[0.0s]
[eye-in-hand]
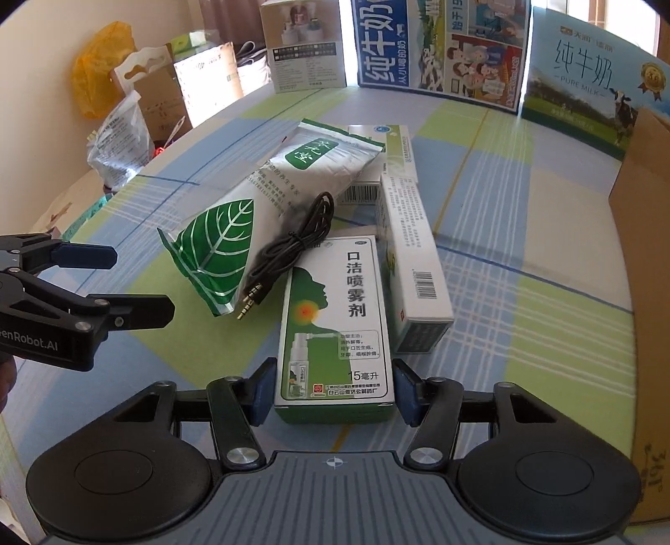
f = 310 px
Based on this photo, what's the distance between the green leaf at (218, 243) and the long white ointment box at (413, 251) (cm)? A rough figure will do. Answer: 12 centimeters
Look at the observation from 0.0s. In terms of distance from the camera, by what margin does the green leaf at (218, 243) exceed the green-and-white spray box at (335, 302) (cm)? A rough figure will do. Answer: 3 centimeters
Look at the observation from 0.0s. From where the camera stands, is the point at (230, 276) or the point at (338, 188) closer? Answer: The point at (230, 276)
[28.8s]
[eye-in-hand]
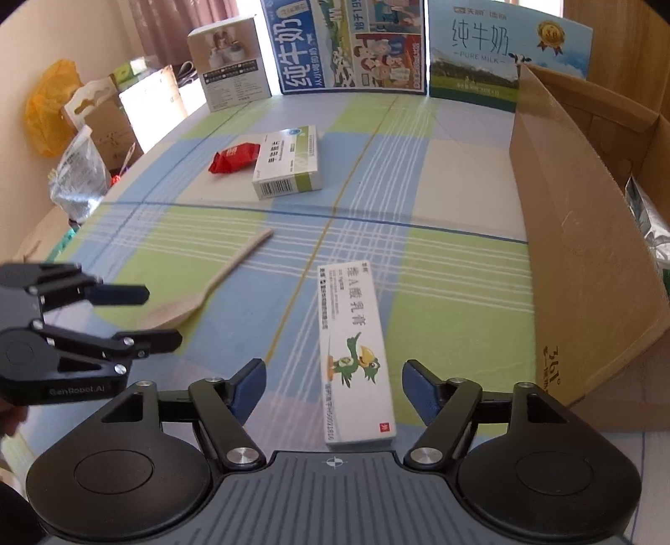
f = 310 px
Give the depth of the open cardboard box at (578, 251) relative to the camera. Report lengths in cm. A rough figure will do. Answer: 14 centimeters
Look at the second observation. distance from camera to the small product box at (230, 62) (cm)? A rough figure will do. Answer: 45 centimeters
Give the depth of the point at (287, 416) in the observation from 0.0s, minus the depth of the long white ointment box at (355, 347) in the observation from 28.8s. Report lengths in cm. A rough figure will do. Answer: -5 centimeters
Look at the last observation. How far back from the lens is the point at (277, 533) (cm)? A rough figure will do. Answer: 4 centimeters
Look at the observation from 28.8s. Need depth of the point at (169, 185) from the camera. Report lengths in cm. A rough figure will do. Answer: 38 centimeters
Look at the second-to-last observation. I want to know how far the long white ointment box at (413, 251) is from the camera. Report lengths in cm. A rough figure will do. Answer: 17 centimeters
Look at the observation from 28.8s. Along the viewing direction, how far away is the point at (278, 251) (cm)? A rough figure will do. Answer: 28 centimeters
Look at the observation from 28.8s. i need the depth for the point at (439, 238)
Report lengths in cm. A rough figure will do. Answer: 26 centimeters
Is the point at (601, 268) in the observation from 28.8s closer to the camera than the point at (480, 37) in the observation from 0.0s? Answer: Yes
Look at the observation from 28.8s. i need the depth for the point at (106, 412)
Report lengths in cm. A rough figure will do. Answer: 6 centimeters
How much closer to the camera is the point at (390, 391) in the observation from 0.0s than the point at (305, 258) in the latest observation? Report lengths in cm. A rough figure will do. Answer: 15 centimeters
